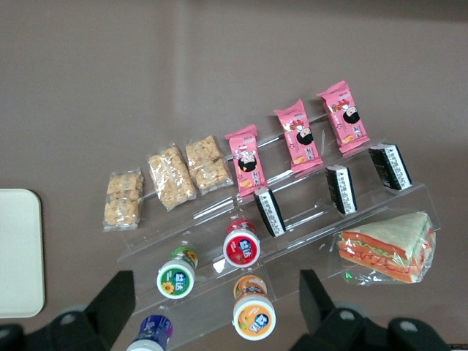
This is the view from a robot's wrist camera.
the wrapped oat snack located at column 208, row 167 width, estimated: 2.8in
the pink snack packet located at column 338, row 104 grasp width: 2.1in
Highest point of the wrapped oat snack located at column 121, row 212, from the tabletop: 2.2in
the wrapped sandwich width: 4.4in
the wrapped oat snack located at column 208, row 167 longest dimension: 4.0in
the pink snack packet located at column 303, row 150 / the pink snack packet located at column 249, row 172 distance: 4.1in
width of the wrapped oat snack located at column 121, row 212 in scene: 2.4in
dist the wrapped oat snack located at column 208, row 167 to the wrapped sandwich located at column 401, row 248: 13.2in
